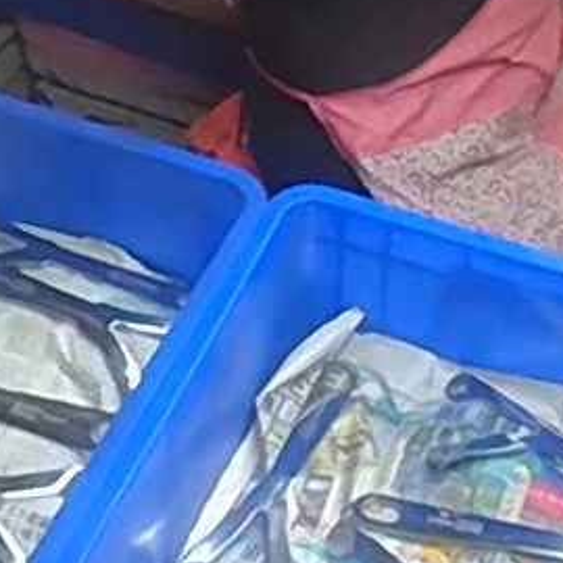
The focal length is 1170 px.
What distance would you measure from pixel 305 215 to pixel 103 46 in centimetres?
109.9

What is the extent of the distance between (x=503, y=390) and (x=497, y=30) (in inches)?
11.86

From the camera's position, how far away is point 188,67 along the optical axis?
170.4 cm

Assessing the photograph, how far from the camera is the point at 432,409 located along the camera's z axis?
0.782m

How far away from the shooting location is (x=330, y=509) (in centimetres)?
74.5

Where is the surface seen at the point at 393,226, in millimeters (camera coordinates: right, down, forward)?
(70, -35, 732)

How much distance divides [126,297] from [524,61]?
38.7 cm

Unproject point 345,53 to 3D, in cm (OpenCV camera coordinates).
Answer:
(4.9, -17.8, 90.0)

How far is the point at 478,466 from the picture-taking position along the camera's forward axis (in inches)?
29.35

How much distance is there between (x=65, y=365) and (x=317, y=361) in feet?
0.540

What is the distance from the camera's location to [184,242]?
0.826 meters

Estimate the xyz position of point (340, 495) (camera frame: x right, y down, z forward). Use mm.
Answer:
(38, 135, 749)

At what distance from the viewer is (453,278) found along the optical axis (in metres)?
0.745

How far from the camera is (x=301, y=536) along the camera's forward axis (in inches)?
28.73

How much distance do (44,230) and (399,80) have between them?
11.49 inches

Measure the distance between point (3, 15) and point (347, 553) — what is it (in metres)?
1.273

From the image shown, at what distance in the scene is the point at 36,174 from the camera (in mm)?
840

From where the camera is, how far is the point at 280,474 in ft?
2.448
